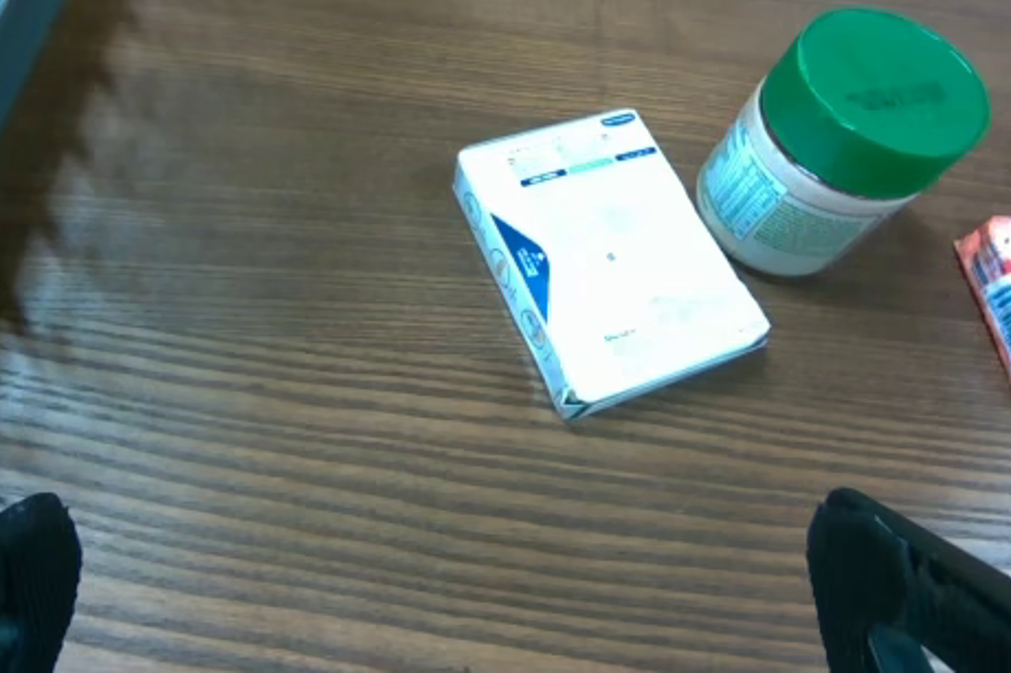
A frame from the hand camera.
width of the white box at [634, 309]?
About 81 millimetres
